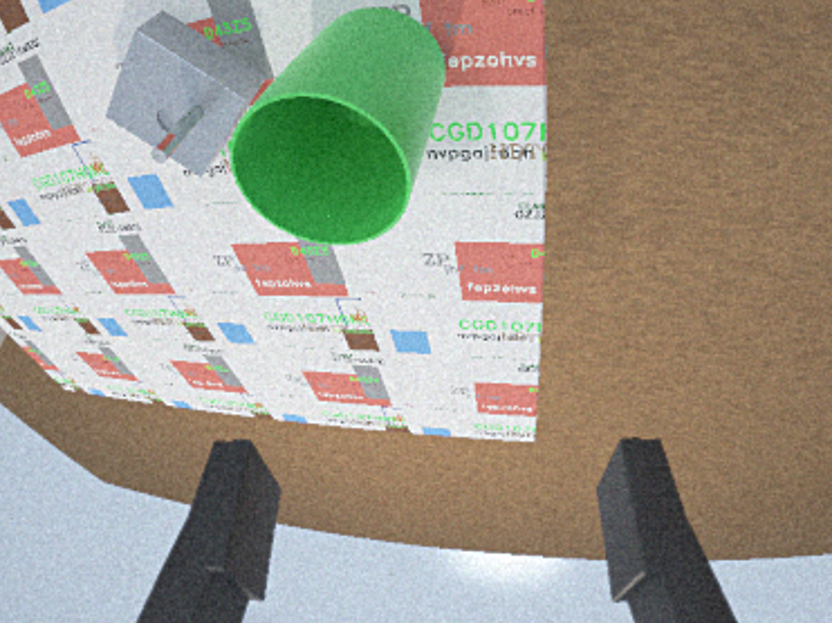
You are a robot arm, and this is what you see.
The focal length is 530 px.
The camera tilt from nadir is 52°.
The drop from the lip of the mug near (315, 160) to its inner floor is 0.121 m.
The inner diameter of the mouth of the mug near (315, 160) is 0.093 m.
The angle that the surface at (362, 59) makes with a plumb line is 1°.
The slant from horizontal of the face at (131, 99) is 0°.
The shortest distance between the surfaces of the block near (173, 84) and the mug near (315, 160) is 0.037 m.
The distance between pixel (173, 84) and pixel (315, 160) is 0.124 m.
